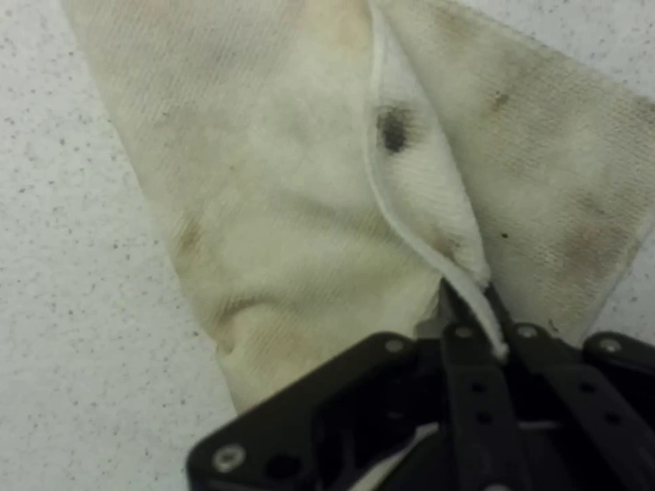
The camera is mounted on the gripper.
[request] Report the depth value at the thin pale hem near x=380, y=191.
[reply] Maybe 18.1 centimetres.
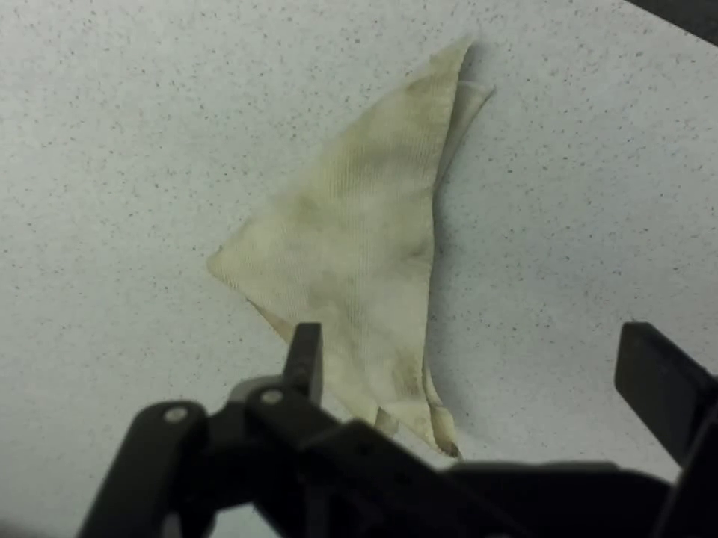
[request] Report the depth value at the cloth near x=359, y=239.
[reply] Maybe 34.2 centimetres.
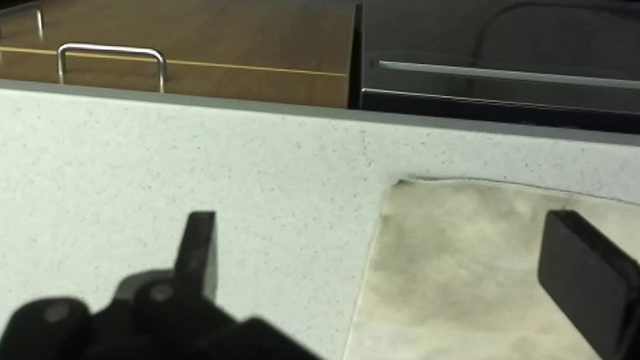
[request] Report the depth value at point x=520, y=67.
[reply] Maybe 61.1 centimetres.
